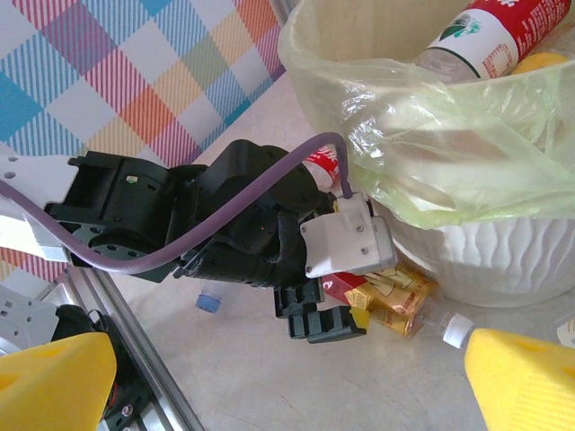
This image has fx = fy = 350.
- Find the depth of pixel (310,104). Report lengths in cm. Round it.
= 23
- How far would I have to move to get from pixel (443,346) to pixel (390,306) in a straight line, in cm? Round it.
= 8
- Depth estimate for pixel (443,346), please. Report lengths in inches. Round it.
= 14
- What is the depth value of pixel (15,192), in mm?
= 219
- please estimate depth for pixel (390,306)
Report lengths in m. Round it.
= 0.35
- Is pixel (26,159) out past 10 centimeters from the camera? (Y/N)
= Y
